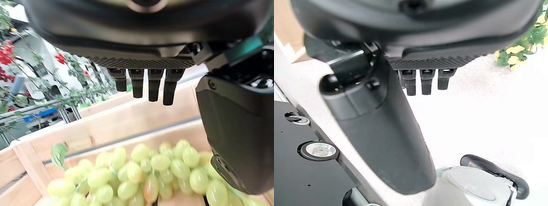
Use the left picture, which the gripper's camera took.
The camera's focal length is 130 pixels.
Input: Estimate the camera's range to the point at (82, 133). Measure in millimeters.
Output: That's 276 mm.
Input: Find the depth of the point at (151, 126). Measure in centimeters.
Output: Roughly 24.0 cm from the viewpoint.
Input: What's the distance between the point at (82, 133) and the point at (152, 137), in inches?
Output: Roughly 5.9 in.
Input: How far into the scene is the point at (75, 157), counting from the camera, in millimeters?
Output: Close to 291 mm.
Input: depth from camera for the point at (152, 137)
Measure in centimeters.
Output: About 24.3 cm from the camera.
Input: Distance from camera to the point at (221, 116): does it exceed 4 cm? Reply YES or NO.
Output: YES.
